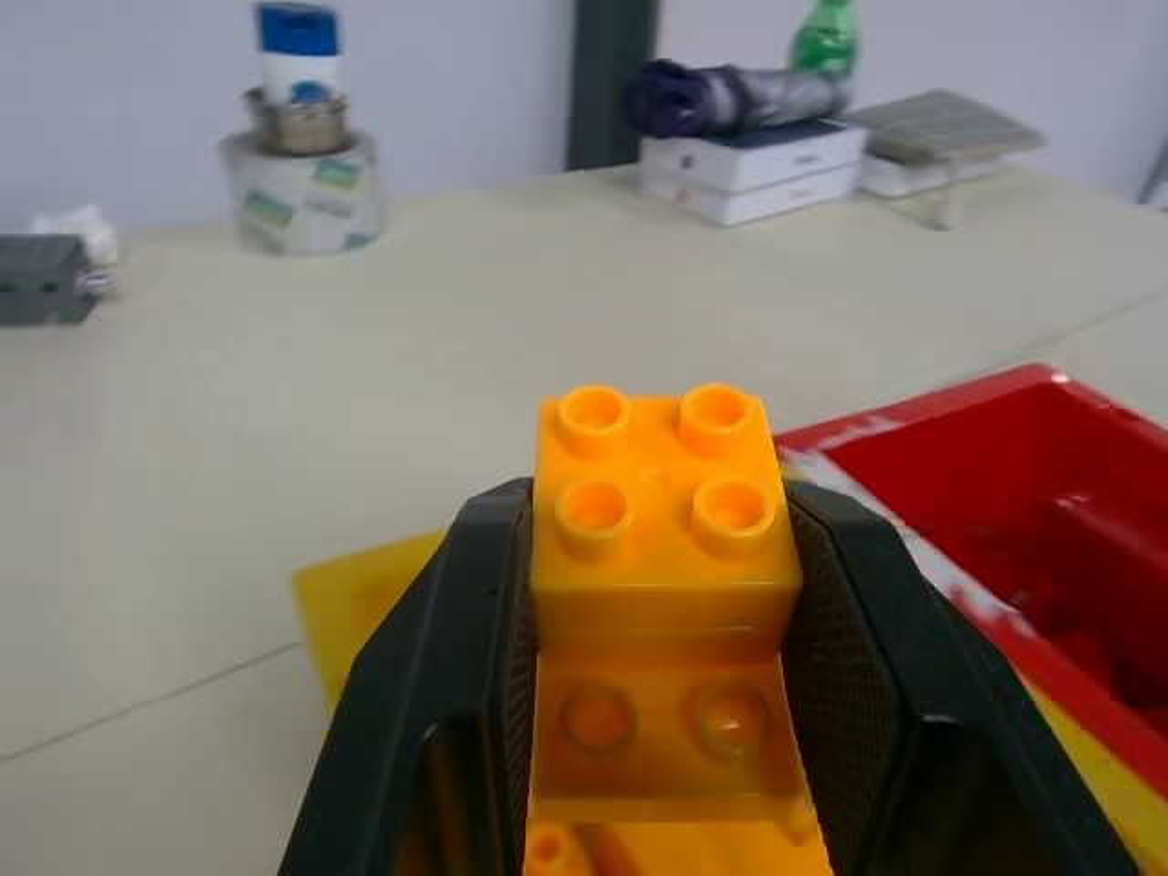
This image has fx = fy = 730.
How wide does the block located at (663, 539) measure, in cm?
3.0
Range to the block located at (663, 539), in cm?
8.3
